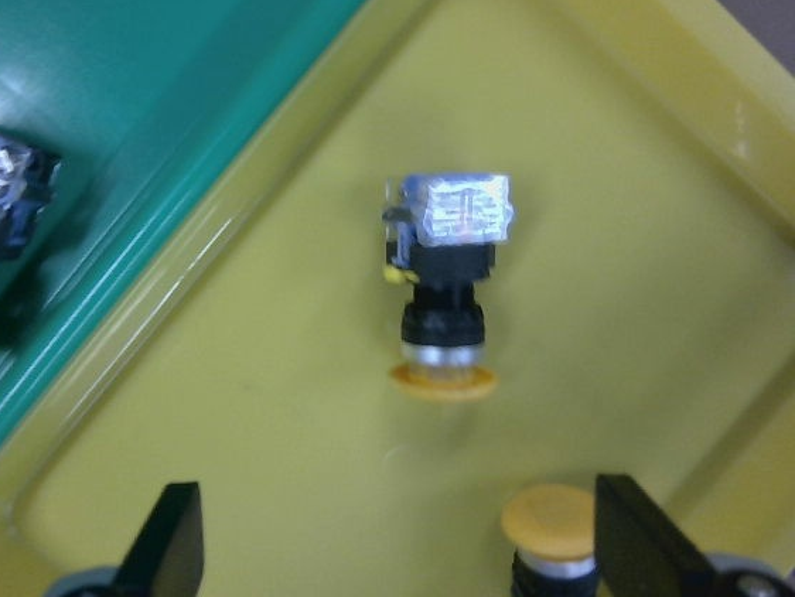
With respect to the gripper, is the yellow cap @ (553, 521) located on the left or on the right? right
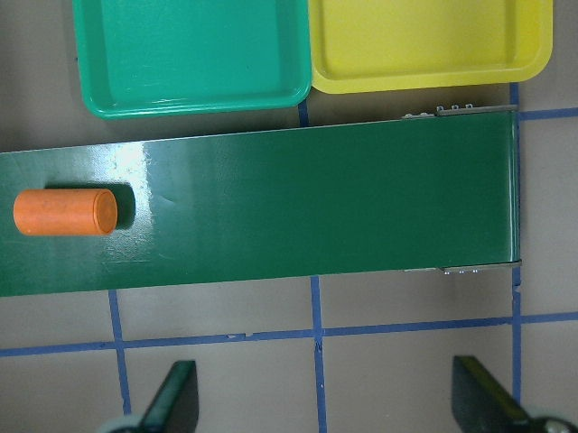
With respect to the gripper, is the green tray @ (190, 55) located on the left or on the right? left
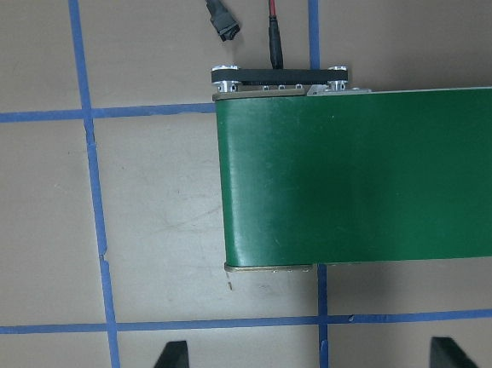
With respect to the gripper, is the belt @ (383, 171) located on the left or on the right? right
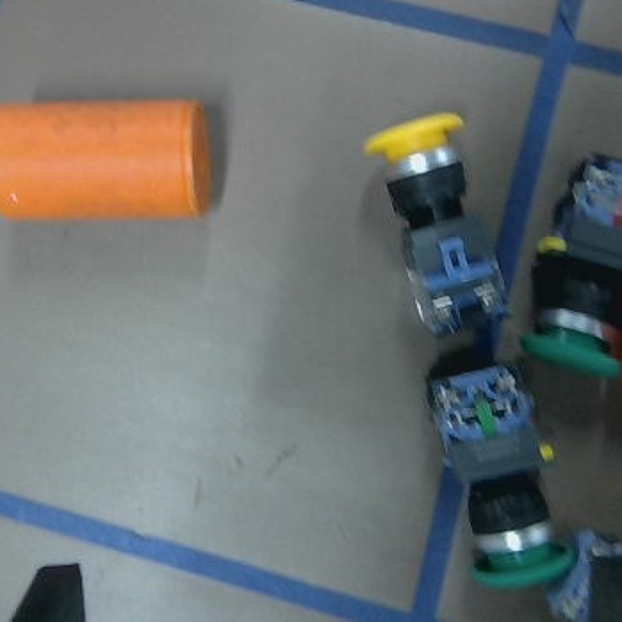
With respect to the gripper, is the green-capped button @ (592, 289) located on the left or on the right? right
